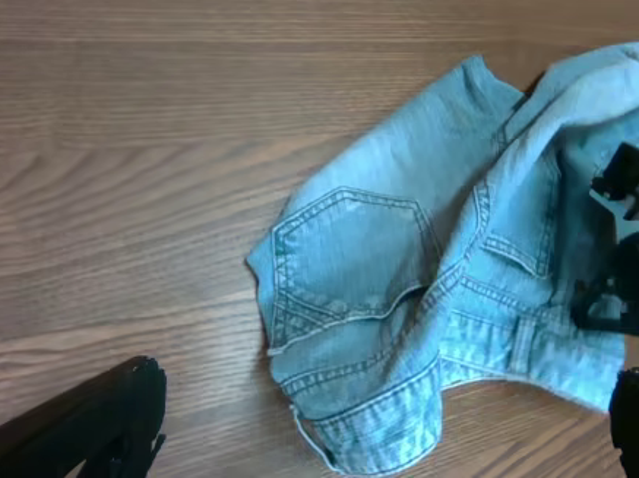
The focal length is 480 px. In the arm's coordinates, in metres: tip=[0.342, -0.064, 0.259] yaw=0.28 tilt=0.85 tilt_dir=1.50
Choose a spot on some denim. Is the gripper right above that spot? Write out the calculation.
Denim: at (421, 259)
Spot straight below the gripper: (251, 376)
Gap right in the image ≈ 0.124 m
Gap up in the image ≈ 0.093 m
Image right, in the arm's axes = (cos(yaw), sin(yaw)) = (cos(0.28), sin(0.28)) = (0.961, 0.276)
Image up, in the arm's axes = (-sin(yaw), cos(yaw)) = (-0.276, 0.961)
Move = gap right · image right + gap up · image up = 0.124 · (0.961, 0.276) + 0.093 · (-0.276, 0.961) = (0.093, 0.124) m
Goal = tip + move = (0.342, -0.064) + (0.093, 0.124) = (0.435, 0.060) m
Length of the move = √(0.093² + 0.124²) = 0.155 m
Lined up (within 0.02 m)? 0.155 ≥ 0.02, so no
